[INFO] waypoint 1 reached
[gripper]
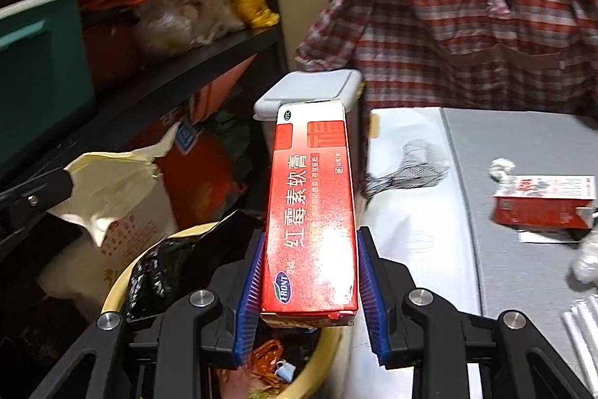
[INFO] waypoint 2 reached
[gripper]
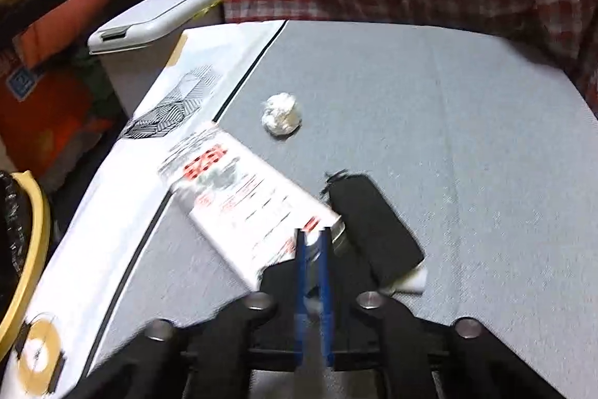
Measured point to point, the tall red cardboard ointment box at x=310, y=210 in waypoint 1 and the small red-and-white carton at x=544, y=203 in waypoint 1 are 28.2 centimetres apart.
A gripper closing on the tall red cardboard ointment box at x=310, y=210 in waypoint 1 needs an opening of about 3.3 centimetres.
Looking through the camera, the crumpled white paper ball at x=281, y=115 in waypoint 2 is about 23.5 centimetres away.
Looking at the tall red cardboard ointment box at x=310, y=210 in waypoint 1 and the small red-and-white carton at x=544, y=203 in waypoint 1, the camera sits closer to the tall red cardboard ointment box.
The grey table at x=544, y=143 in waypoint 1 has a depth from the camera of 43.2 centimetres.
